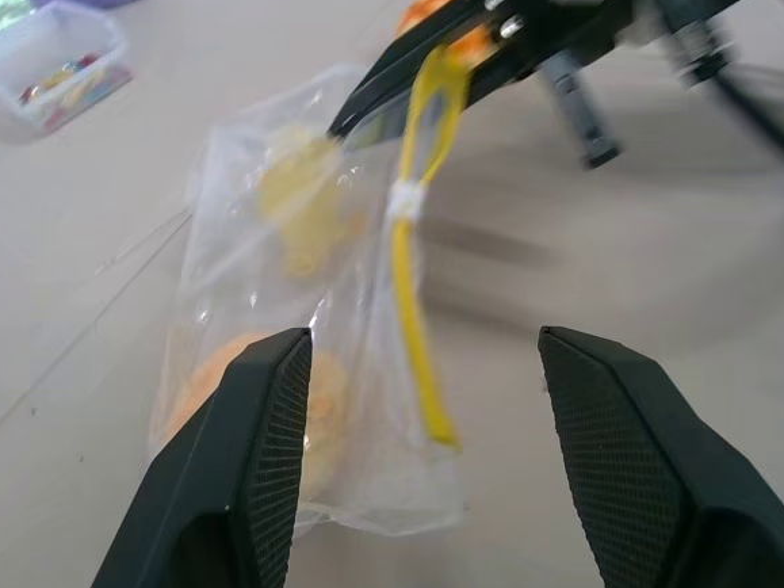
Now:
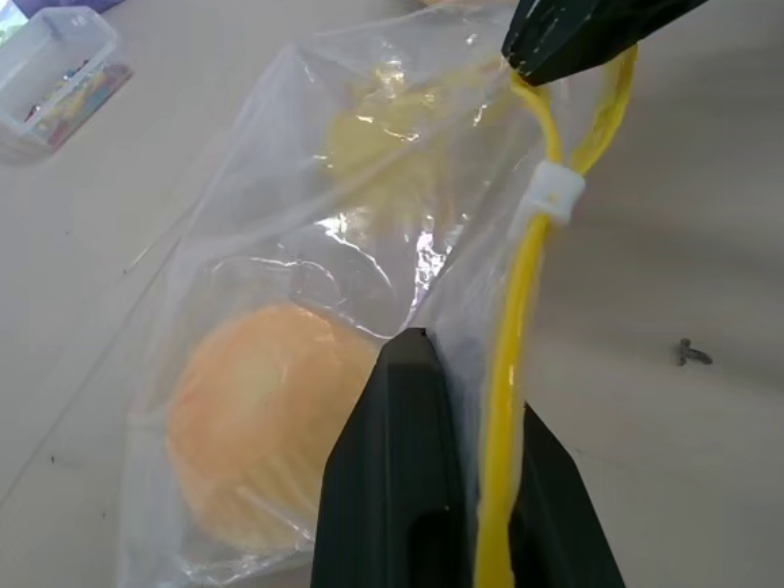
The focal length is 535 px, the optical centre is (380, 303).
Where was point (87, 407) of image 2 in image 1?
[67, 371]
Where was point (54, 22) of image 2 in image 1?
[63, 17]
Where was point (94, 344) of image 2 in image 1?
[77, 319]
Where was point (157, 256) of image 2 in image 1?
[145, 252]
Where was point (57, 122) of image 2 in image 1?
[54, 109]
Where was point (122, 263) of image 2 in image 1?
[110, 252]
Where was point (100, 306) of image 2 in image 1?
[86, 287]
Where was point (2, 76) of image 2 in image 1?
[3, 54]
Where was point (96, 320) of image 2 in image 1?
[82, 298]
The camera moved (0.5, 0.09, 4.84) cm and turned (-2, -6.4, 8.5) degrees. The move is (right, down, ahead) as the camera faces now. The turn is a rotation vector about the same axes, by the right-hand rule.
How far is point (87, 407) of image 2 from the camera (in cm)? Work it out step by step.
Same point in image 1: (67, 371)
Lens distortion: small
With the camera's turn undone = (67, 371) rotated by (2, 6.4, -8.5) degrees = (155, 387)
Shift in x = 155 - 87 = 68 px
Pixels from centre = 155 - 380 = -225 px
Depth = (focal length × move right - pixels from centre × move ahead) / shift = (535 × 0.5 - (-225) × 4.84) / 68 = (267.5 - (-1089)) / 68 = 1356.5 / 68 = 19.9 cm
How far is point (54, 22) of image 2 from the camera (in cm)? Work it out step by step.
Same point in image 1: (63, 17)
Lens distortion: too large to triangulate
Depth ≈ 39.3 cm
